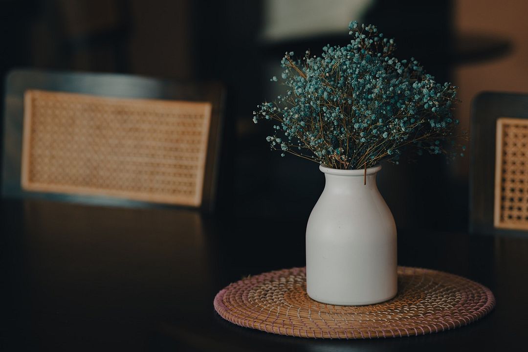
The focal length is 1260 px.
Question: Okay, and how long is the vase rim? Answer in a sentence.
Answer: It comes to about 0.08 m.

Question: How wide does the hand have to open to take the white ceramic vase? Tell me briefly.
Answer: Approximately 0.11 m.

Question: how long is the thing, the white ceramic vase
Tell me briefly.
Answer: Approximately 0.17 m.

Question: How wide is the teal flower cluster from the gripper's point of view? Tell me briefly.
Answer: Looks like 0.25 m.

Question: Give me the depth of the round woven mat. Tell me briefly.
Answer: Roughly 1.58 m from the viewpoint.

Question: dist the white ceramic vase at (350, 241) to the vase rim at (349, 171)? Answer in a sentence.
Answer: It's about 0.09 m.

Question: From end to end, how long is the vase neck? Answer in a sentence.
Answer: I make the vase neck about 0.06 m.

